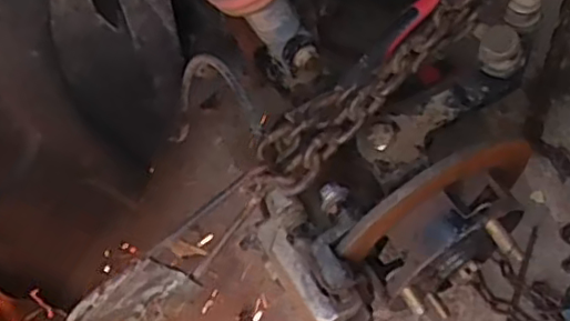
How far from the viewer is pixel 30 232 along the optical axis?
2.009ft

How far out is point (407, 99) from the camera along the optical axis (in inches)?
24.30

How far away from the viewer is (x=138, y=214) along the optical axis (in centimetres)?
93.1

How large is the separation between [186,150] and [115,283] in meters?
0.45

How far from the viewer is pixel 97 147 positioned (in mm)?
624

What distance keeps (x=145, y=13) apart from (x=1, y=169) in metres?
0.16

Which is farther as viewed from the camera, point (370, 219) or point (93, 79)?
point (93, 79)

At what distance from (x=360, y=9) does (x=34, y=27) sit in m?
0.51

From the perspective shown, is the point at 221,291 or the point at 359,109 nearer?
the point at 359,109

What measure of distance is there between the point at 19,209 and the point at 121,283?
0.544ft

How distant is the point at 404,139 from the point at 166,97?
256 mm

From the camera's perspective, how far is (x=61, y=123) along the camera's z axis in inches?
22.79

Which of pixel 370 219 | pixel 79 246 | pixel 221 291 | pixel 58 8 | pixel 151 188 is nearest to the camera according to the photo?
pixel 370 219

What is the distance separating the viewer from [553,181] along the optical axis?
0.82 m

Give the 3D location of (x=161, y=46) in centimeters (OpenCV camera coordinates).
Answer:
(-10.8, -10.3, 61.3)

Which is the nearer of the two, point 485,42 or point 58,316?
point 485,42

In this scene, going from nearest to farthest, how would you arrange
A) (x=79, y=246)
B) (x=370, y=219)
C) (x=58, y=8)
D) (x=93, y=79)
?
(x=370, y=219), (x=58, y=8), (x=93, y=79), (x=79, y=246)

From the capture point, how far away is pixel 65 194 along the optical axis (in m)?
0.64

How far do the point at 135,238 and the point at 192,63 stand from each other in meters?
0.40

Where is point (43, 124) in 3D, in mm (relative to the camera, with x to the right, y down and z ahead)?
(-188, -30, 564)

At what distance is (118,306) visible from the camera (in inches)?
19.23

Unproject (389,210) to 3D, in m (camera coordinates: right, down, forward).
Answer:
(0.073, 0.034, 0.463)

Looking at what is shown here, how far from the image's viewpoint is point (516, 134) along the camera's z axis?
0.88 m
